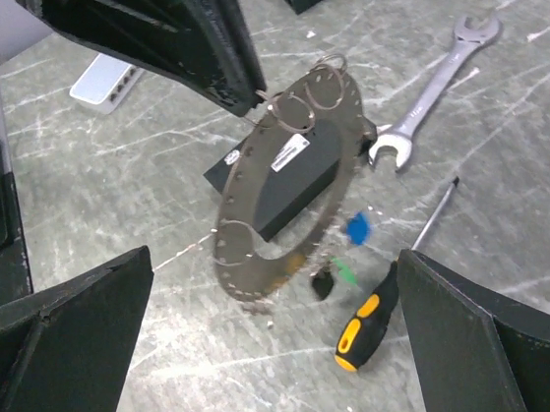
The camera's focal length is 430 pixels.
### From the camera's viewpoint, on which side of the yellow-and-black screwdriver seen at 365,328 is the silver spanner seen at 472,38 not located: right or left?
left

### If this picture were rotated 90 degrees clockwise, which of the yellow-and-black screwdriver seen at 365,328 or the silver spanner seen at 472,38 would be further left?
the yellow-and-black screwdriver

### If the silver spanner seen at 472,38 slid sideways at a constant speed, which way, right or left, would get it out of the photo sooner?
right

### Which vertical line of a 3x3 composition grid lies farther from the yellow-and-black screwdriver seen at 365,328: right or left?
left

